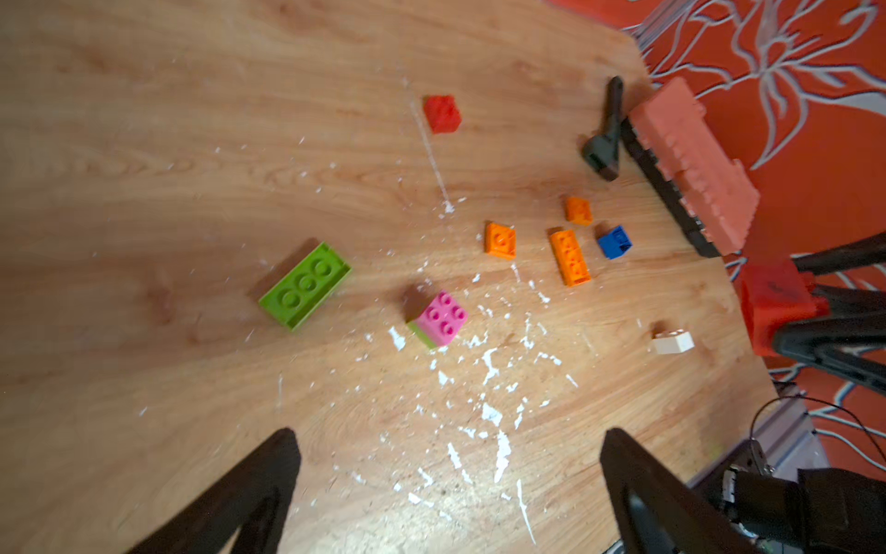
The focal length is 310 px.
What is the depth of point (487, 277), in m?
0.331
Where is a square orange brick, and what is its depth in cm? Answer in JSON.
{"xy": [500, 240], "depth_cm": 34.0}
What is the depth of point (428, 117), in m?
0.352
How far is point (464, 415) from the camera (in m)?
0.279
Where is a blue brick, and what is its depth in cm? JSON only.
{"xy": [614, 242], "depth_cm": 40.7}
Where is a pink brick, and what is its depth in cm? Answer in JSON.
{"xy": [441, 317], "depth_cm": 25.3}
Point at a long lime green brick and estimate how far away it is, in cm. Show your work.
Pixel: (305, 286)
Endpoints: (290, 271), (321, 302)
Span in the image = √((321 − 290)² + (302 − 271)²) = 44 px
True span ≈ 3.3 cm
Depth = focal length × true span / span in the image = 310 × 3.3 / 44 = 23.2 cm
